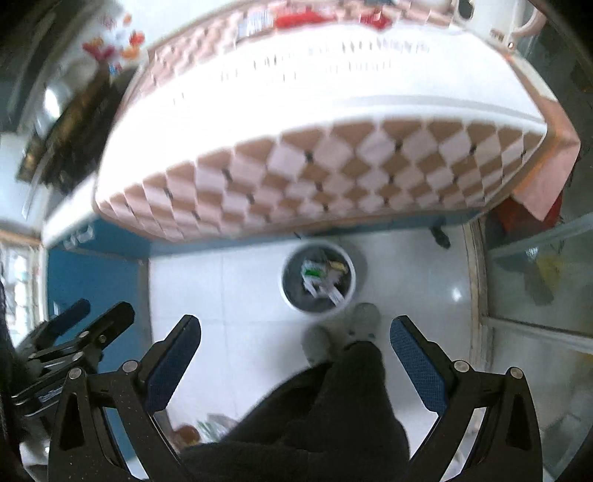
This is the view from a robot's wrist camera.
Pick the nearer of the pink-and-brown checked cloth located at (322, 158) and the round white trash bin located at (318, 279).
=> the pink-and-brown checked cloth
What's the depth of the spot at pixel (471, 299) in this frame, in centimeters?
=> approx. 77.0 cm
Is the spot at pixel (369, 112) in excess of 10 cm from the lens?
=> yes
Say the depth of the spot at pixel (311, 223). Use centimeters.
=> approx. 50.3 cm
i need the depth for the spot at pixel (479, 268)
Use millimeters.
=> approx. 763 mm
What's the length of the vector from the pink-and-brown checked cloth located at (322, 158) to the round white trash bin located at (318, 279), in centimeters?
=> approx. 54.6 cm
